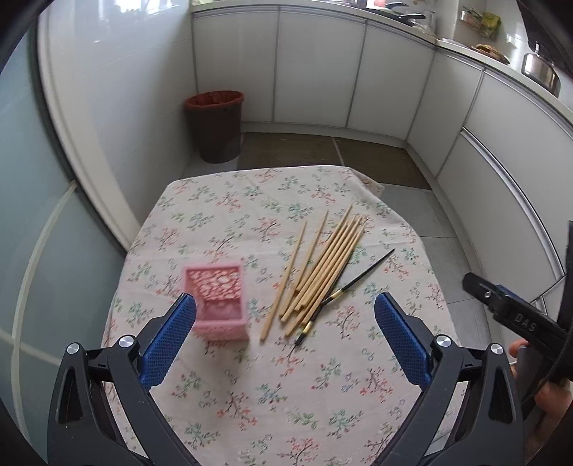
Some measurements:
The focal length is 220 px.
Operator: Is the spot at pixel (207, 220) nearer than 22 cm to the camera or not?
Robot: No
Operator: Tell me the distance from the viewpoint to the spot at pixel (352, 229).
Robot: Looks like 42.7 cm.
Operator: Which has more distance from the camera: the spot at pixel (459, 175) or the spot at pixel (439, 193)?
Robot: the spot at pixel (439, 193)
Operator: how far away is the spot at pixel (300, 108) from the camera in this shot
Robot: It's roughly 101.4 cm from the lens.
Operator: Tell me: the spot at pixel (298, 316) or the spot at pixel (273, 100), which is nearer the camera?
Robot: Closer: the spot at pixel (298, 316)
